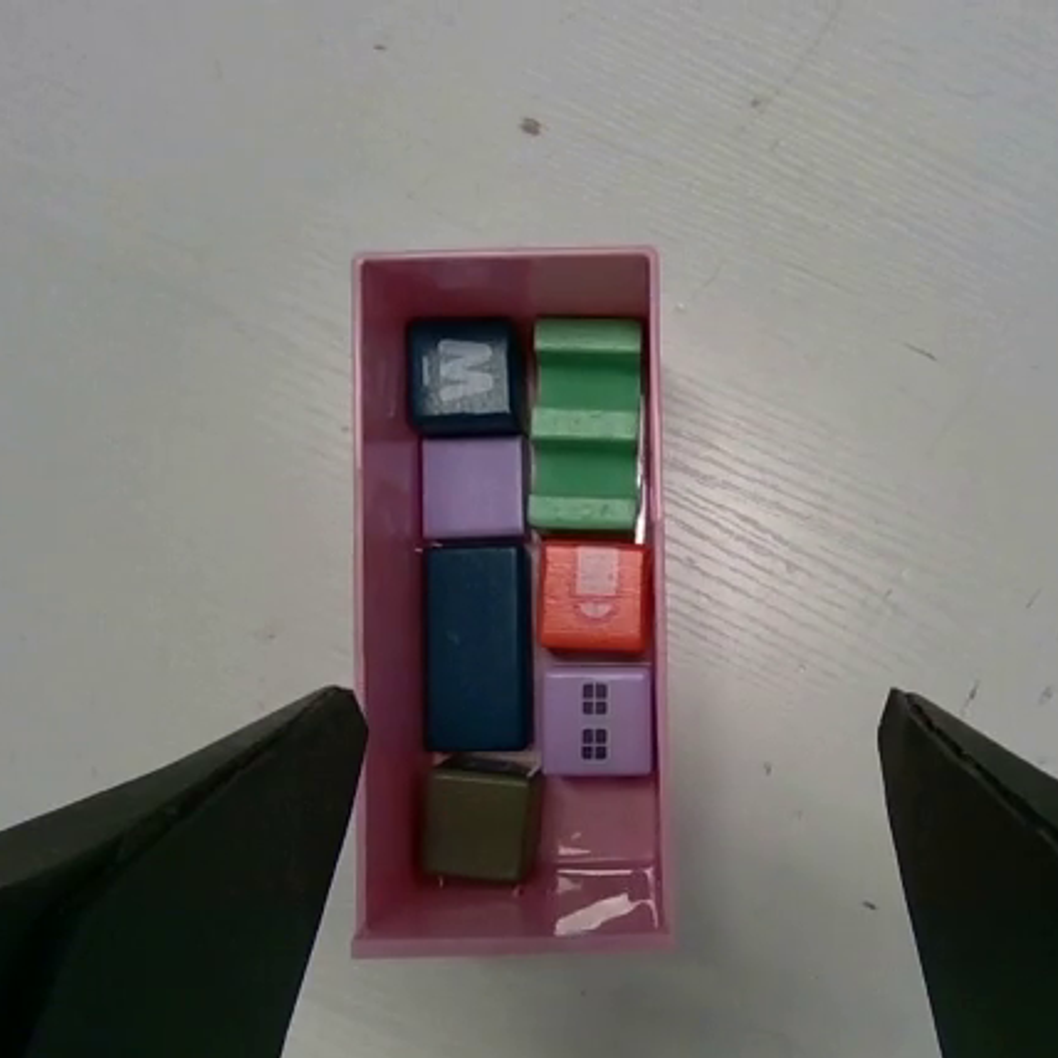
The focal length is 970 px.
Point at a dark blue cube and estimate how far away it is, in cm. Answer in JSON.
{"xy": [475, 587], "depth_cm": 28.0}
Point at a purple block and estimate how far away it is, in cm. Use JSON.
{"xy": [596, 727], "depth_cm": 26.4}
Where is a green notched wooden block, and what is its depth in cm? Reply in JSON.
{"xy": [587, 426], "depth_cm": 26.9}
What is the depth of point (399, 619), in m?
0.259
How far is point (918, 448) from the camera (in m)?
0.304
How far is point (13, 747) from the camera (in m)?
0.296
